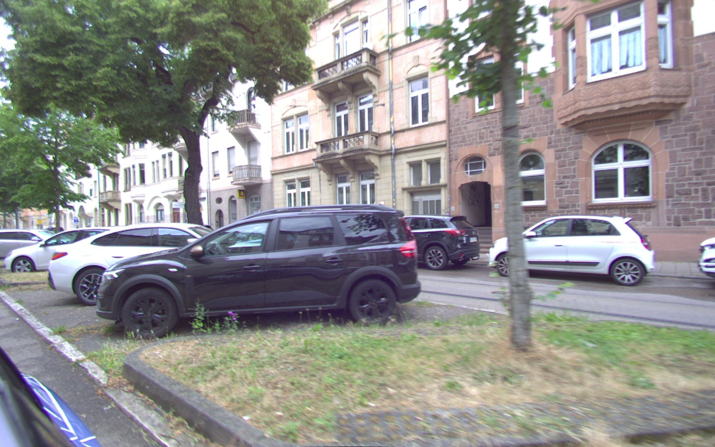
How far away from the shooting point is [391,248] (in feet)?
16.5

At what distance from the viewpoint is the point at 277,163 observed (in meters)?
23.0

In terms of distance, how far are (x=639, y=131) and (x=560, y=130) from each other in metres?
2.20

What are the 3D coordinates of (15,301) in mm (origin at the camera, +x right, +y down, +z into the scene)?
(-6636, 1517, 7328)

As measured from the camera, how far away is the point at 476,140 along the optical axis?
1467cm

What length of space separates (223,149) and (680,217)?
2550 cm

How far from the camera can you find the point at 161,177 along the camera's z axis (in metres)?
32.6

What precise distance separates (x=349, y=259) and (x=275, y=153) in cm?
1944

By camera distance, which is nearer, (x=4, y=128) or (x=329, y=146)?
(x=4, y=128)

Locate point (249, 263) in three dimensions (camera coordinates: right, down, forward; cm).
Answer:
(-131, 51, 472)

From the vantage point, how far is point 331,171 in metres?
19.7

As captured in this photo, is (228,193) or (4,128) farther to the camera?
(228,193)

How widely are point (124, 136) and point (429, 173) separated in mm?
11839

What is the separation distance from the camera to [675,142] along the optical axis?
10807 millimetres

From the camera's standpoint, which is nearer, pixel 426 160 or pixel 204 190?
pixel 426 160

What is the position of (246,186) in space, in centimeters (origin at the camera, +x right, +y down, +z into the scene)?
(-704, -234, 2483)

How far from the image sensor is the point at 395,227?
16.8 feet

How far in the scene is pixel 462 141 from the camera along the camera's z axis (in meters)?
15.1

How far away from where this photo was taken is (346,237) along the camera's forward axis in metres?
5.00

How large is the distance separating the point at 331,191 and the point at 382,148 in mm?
3817

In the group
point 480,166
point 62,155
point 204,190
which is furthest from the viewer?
point 204,190

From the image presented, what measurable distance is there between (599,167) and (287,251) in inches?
466

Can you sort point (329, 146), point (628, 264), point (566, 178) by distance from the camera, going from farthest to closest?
point (329, 146) > point (566, 178) > point (628, 264)
